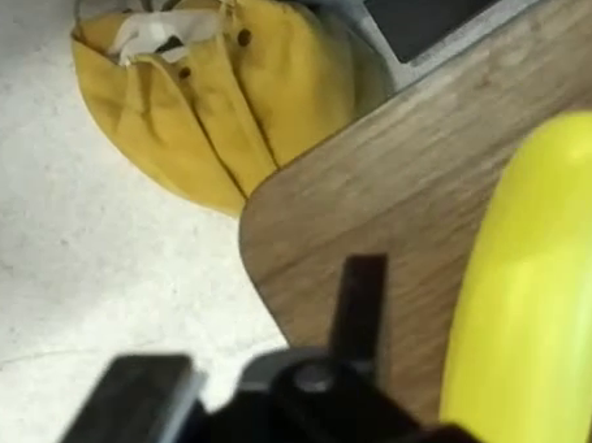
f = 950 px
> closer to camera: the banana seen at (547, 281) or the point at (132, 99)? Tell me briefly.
The banana seen at (547, 281), it seems.
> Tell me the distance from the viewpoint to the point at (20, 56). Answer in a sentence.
It's about 1.036 metres away.
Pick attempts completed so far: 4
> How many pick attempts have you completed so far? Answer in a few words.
4 pick attempts
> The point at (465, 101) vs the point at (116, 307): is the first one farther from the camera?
No.
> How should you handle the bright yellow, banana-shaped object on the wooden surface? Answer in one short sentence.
Grip it gently around the middle so it isn't squashed or dropped.
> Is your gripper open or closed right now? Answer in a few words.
It is open.
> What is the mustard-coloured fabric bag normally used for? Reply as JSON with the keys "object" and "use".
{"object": "mustard-coloured fabric bag", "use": "carrying things"}
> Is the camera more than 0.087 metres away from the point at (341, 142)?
Yes.
